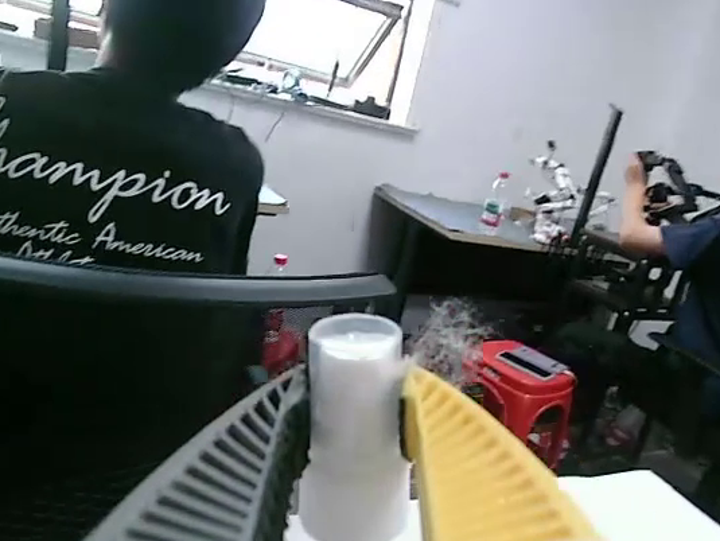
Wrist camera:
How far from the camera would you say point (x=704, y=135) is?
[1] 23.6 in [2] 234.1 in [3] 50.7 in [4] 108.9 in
[4]
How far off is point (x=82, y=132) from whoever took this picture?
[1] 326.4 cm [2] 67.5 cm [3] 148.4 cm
[2]
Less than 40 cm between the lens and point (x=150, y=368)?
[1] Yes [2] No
[2]
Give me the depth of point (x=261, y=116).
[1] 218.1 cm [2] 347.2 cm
[1]
